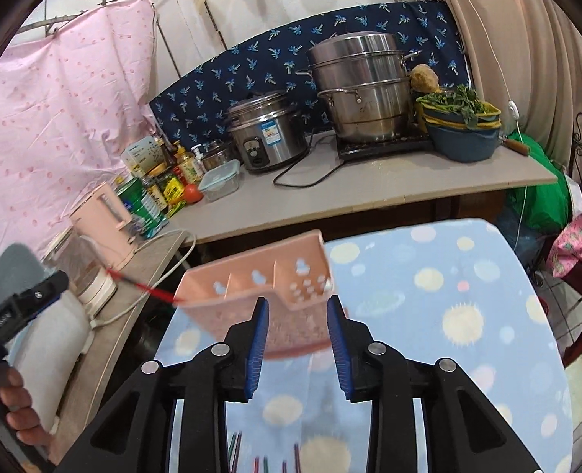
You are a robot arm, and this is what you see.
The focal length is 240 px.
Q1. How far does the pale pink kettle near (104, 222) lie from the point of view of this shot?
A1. 54.0 cm

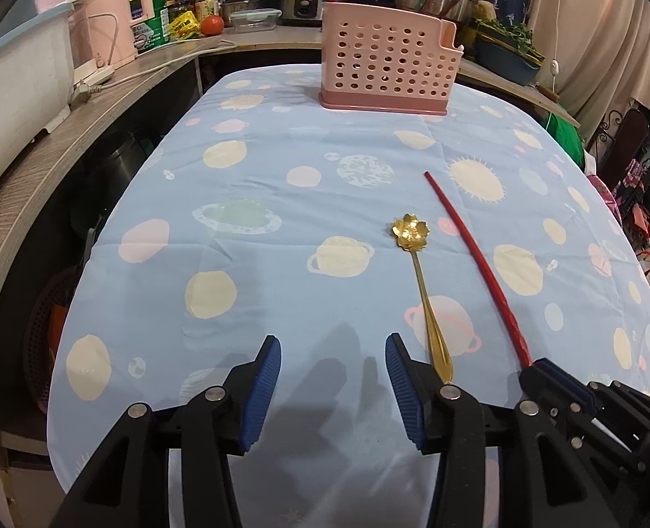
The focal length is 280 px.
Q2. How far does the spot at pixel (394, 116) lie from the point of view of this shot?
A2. 31.1 cm

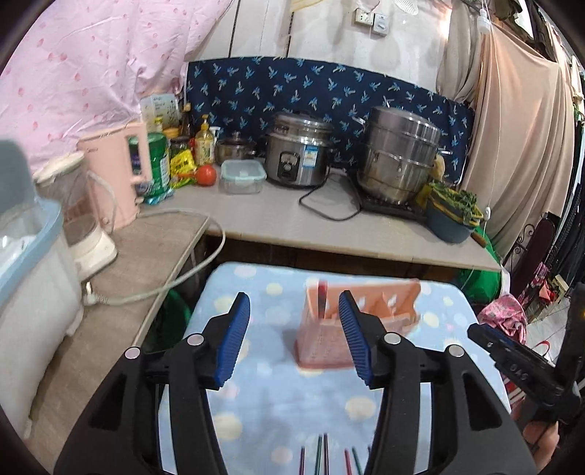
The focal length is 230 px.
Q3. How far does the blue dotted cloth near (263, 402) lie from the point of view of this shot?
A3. 26.7 cm

